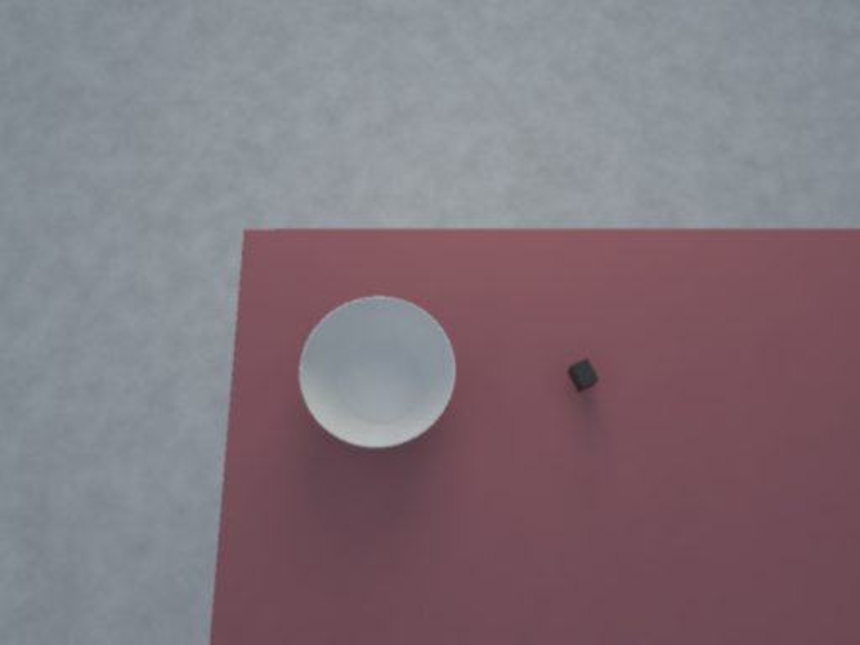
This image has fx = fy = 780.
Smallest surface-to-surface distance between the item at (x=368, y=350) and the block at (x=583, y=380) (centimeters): 12 centimetres
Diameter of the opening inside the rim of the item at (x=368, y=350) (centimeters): 15 centimetres
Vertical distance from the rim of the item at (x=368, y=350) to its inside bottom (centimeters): 5 centimetres
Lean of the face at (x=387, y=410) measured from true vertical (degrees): 90°
